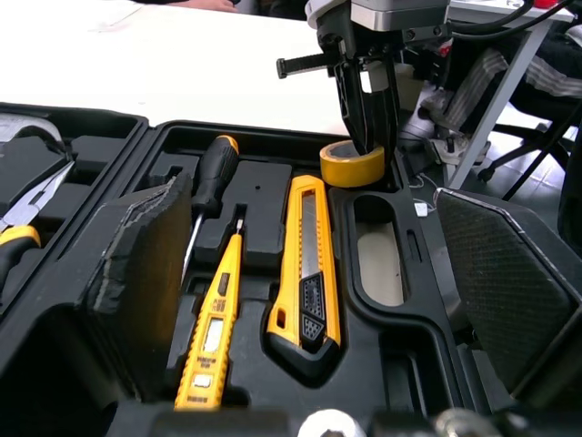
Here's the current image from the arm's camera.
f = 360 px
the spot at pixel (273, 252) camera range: 20.1cm
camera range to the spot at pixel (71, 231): 19.9cm
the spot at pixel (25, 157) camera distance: 24.9cm
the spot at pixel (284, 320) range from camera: 17.6cm
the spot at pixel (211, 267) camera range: 20.2cm
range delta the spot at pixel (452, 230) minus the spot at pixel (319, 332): -7.1cm
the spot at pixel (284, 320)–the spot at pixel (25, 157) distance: 21.7cm
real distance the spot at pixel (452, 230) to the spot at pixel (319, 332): 9.1cm
